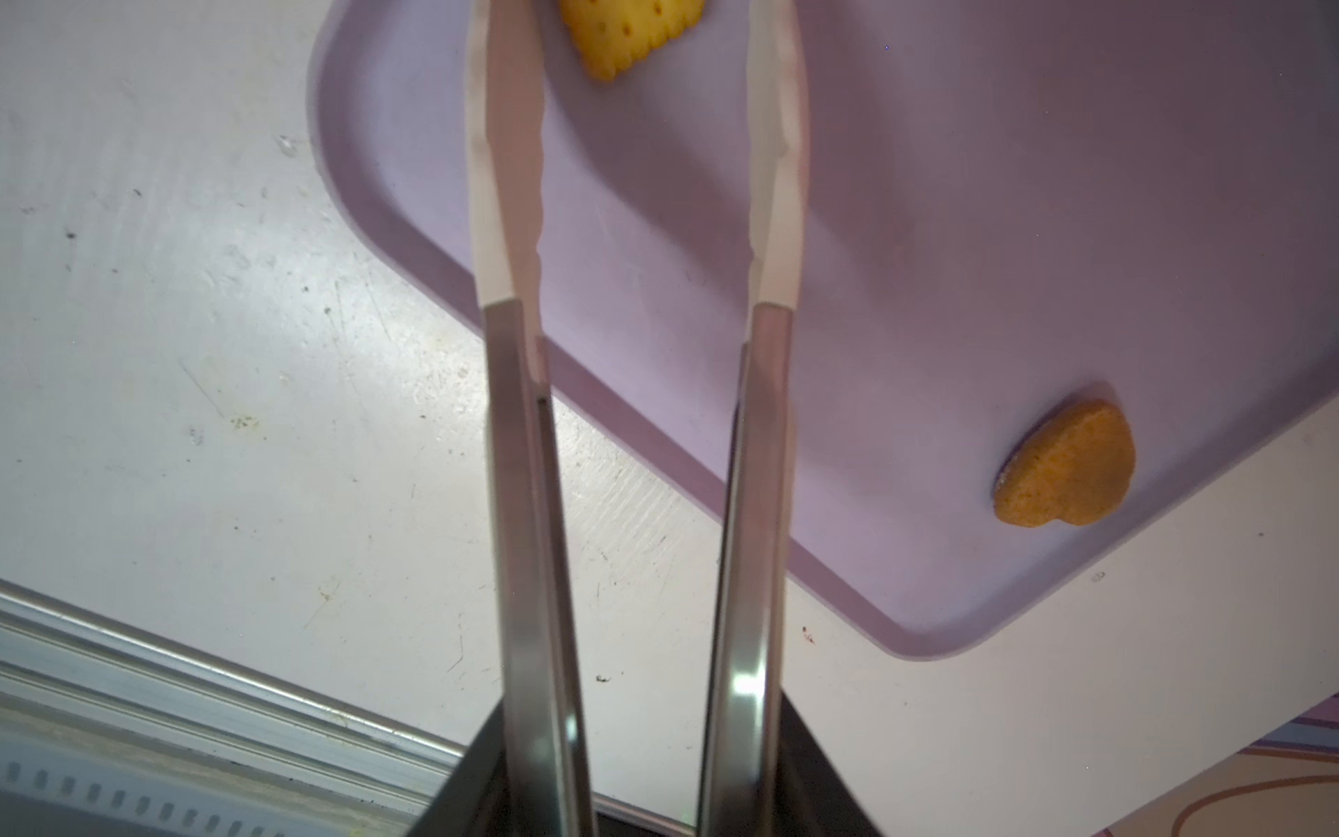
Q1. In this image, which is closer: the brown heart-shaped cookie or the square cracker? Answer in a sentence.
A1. Of the brown heart-shaped cookie and the square cracker, nearest the camera position is the square cracker.

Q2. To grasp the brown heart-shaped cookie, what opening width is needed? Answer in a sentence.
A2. The real width of the brown heart-shaped cookie is roughly 0.049 meters.

